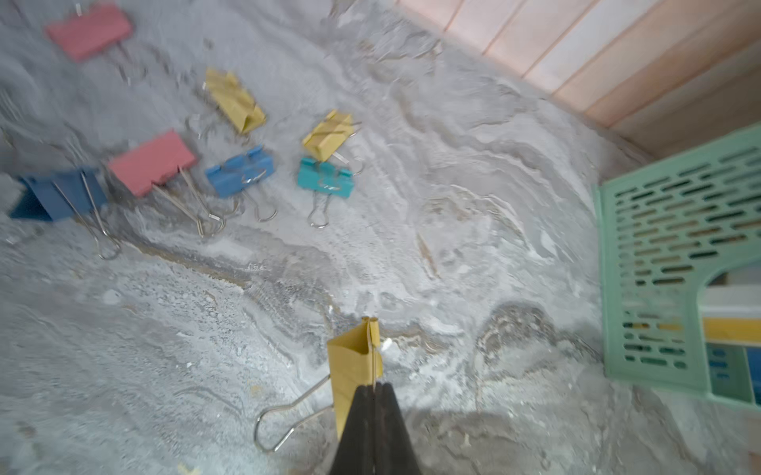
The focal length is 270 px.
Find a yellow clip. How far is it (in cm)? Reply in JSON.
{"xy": [236, 103], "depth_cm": 23.3}
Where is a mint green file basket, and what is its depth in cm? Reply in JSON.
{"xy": [680, 210], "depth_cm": 30.8}
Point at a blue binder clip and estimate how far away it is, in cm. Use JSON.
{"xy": [247, 169], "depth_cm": 22.1}
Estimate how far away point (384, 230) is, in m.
0.269
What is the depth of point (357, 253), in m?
0.256
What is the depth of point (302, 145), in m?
0.258
